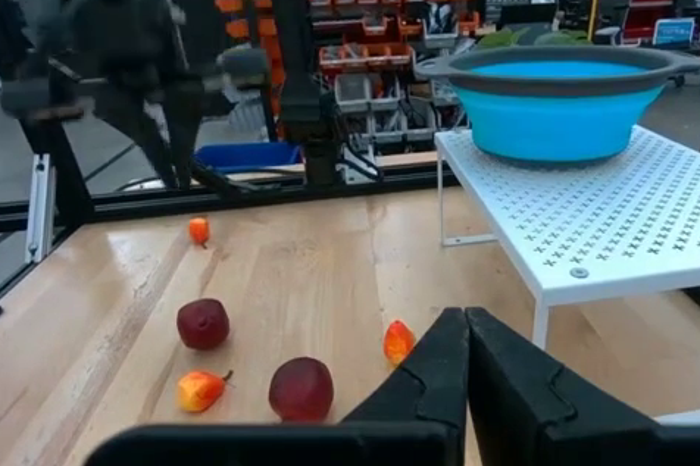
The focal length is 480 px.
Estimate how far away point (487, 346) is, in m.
0.083
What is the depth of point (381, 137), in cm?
230.0
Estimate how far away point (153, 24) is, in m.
0.340
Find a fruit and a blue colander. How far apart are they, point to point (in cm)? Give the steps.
Fruit: at (300, 384), depth ≈ 33.9 cm
Blue colander: at (555, 100), depth ≈ 34.9 cm
Offset in the image plane ≈ 27.6 cm
Depth offset = 34.9 − 33.9 = 1.0 cm
Total distance = √(offset in the image plane² + depth offset²) = √(27.6² + 1.0²) = 27.6 cm
